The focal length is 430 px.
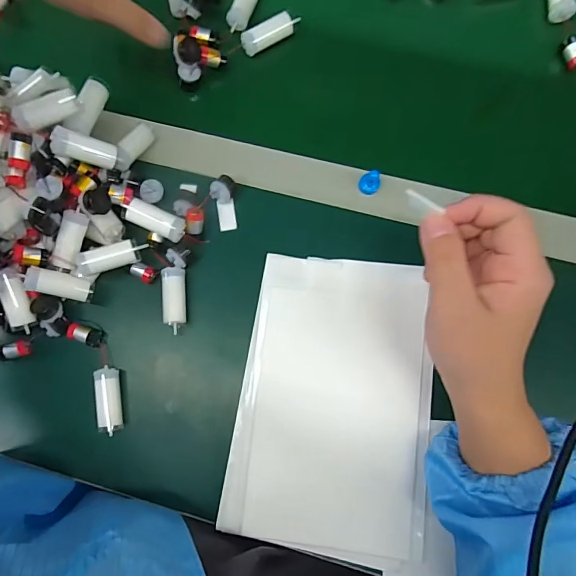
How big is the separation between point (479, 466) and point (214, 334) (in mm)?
225

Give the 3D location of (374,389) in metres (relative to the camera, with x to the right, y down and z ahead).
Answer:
(0.073, 0.088, 0.369)

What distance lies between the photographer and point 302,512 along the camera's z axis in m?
0.347

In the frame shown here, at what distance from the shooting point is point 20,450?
1.115ft

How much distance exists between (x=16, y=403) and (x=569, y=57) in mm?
602

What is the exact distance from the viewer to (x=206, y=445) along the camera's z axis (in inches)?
13.81

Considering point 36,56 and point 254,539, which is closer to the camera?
point 254,539

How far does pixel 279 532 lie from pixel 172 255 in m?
0.250

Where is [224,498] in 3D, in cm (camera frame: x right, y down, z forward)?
(-5.3, 17.6, 33.9)

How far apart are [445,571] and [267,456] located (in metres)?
0.161

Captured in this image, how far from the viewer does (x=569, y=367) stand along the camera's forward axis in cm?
42.1

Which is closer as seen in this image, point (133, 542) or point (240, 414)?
point (133, 542)

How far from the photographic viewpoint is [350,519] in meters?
0.348

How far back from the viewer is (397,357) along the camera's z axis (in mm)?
369

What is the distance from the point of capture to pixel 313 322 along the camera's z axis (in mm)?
375

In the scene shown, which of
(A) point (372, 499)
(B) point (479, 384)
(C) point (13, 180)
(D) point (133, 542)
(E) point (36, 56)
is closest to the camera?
(D) point (133, 542)

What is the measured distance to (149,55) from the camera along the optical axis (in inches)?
21.51

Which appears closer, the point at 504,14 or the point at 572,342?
the point at 572,342

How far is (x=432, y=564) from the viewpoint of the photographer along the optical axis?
0.335 meters

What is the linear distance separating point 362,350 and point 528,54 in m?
0.354

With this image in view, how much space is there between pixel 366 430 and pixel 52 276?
294 mm

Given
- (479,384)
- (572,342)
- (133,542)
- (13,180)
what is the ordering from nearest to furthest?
(133,542)
(479,384)
(13,180)
(572,342)

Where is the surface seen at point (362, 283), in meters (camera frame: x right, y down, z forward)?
(0.063, -0.002, 0.378)
